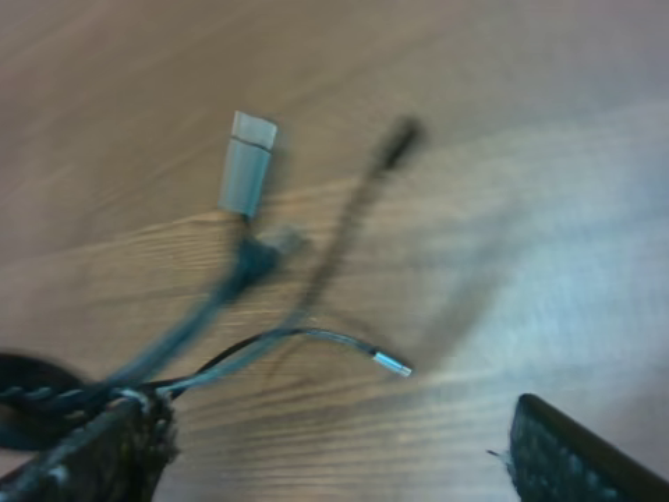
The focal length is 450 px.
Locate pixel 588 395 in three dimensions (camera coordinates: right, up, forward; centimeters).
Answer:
(15.5, -8.8, 27.0)

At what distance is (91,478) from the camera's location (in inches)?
2.58

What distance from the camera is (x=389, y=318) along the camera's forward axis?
344 mm

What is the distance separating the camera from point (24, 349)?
1.943ft

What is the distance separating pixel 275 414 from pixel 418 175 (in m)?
0.230

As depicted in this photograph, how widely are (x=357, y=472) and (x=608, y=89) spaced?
1.052 ft

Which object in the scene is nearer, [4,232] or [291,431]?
[291,431]

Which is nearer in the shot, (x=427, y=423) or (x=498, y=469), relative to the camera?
(x=498, y=469)

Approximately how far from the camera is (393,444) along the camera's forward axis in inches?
12.84

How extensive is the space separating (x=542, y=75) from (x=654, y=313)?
0.576ft

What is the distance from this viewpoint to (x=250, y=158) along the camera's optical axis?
0.446 metres

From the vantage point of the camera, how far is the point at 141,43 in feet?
1.897

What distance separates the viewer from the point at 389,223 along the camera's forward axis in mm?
357

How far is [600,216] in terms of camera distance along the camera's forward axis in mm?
282

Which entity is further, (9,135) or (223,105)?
(9,135)

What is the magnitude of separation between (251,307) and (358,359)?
0.387 feet

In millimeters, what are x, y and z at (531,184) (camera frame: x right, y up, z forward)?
(136, 46, 307)

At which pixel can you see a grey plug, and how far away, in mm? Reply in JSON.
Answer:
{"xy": [248, 163], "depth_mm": 446}

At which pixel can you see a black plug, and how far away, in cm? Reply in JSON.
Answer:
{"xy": [396, 140], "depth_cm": 36.7}
